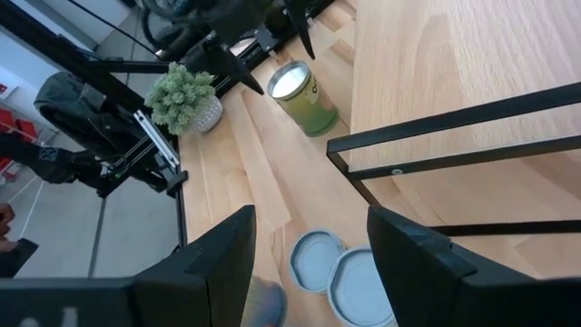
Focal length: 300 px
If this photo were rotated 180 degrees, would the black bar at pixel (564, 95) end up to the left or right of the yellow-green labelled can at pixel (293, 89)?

Left

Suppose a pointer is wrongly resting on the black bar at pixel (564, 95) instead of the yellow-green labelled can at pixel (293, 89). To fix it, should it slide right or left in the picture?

Left

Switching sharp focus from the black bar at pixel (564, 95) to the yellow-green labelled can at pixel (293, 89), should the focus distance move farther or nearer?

Farther

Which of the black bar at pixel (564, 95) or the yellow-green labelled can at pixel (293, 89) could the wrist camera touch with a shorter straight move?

The black bar

